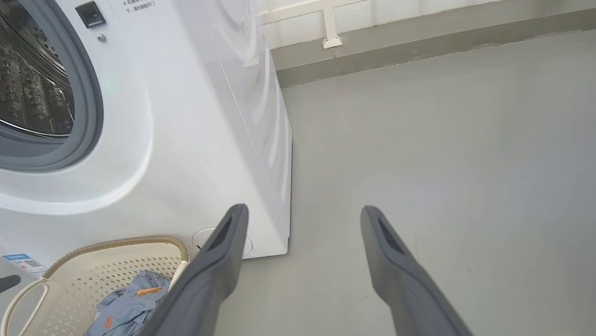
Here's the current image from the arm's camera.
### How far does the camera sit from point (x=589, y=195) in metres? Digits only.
0.487

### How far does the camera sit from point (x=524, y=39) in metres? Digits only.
0.938

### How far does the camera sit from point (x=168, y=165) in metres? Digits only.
0.373

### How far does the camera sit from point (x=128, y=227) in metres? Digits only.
0.462

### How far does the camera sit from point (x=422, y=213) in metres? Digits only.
0.538

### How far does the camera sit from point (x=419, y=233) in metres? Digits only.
0.510

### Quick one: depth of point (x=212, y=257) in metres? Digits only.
0.076

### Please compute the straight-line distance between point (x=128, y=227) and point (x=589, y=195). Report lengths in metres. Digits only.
0.781

